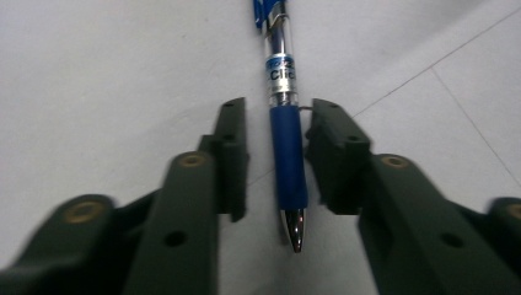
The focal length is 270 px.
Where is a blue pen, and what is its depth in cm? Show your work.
Location: (272, 19)
Edge pixels: (272, 127), (299, 123)
Apparent span = sqrt((299 - 272)^2 + (127 - 123)^2) = 27 px
True span: about 1.0 cm
Distance from the camera = focal length * true span / apparent span = 270 * 1.0 / 27 = 10.0 cm
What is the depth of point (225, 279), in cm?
10.3
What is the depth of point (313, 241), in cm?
10.5
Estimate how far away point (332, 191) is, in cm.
8.2
